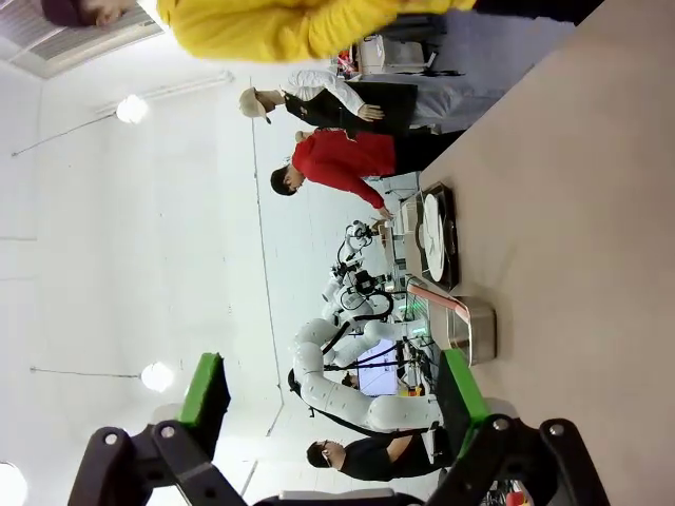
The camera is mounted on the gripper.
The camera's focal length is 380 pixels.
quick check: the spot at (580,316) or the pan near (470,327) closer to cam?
The spot at (580,316).

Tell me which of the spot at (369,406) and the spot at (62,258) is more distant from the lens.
The spot at (62,258).

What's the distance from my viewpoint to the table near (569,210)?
Around 41 cm.

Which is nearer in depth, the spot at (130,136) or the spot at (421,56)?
The spot at (421,56).

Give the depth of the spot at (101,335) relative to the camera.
Around 464 cm.

